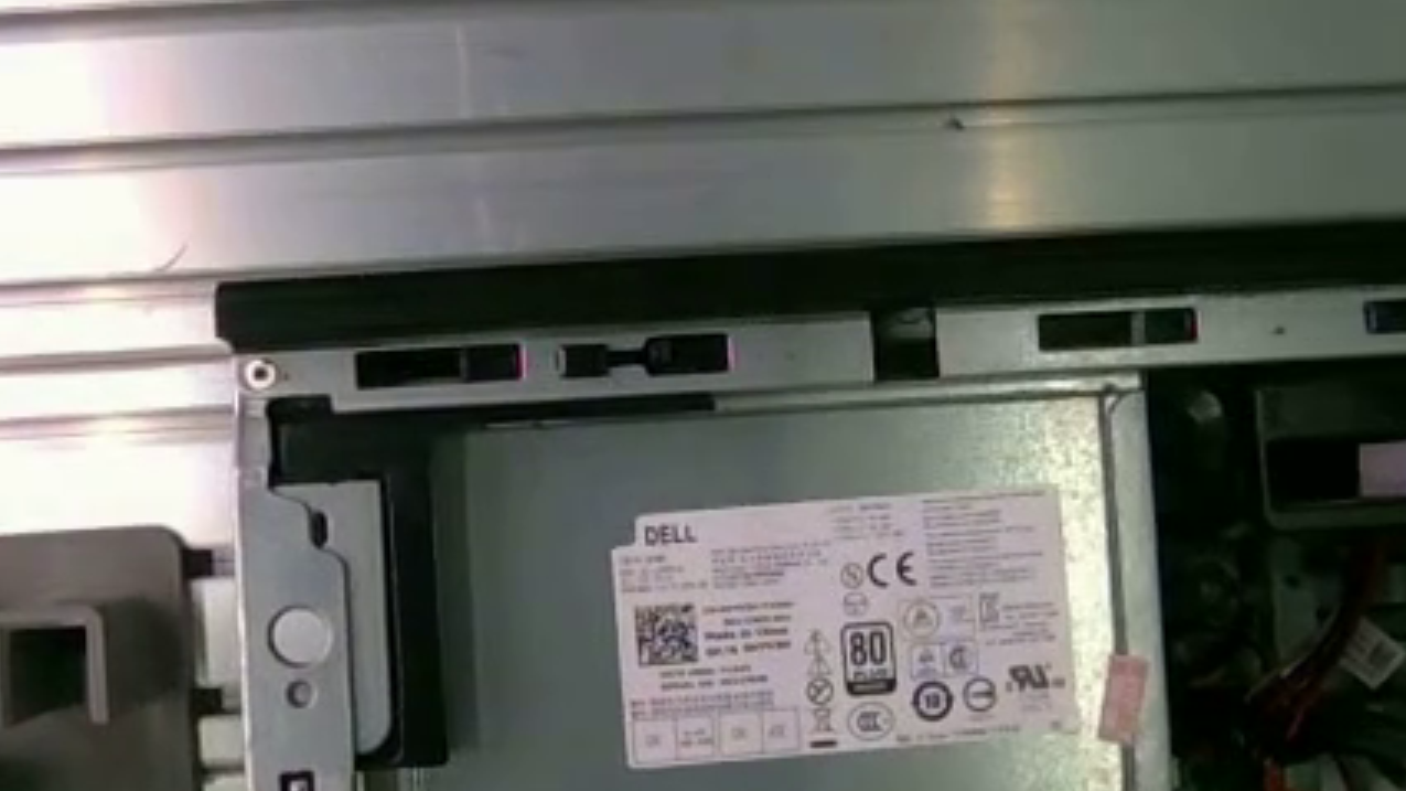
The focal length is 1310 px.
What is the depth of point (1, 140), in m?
0.378
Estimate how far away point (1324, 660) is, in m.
0.320
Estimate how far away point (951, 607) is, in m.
0.221
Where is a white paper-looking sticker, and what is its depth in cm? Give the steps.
Location: (838, 623)
Opposite edges: (621, 643), (1066, 608)
Size in pixels = √((1066 - 621)² + (643 - 608)²) = 446 px
Actual size ≈ 7.6 cm
Depth = focal length · actual size / size in pixels = 1310 · 7.6 / 446 = 22.3 cm
